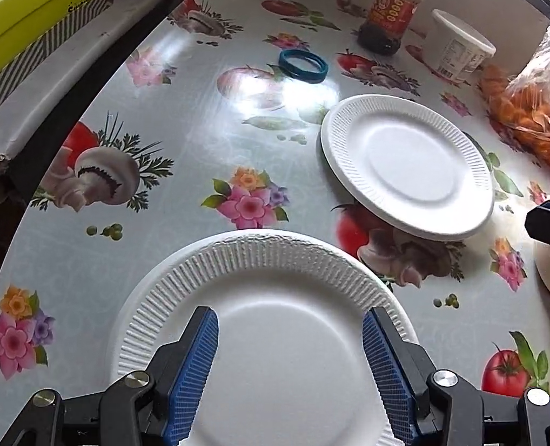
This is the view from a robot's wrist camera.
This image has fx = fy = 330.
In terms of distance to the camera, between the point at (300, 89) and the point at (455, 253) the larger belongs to the point at (300, 89).
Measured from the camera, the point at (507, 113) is 39 centimeters away.
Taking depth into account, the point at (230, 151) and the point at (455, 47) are 39 centimeters apart.
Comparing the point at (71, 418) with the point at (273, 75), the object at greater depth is the point at (273, 75).
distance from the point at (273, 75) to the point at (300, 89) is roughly 3 centimeters
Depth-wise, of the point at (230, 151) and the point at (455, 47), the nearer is the point at (230, 151).
